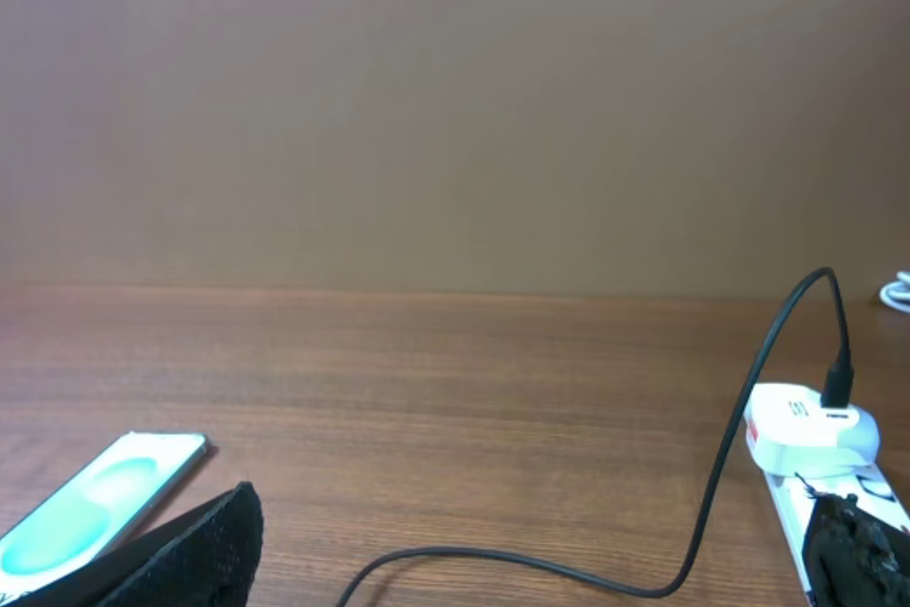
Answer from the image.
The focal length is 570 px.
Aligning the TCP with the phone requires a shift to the left.
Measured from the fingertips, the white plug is 11.2 inches away.
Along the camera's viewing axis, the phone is 13.5 inches out.
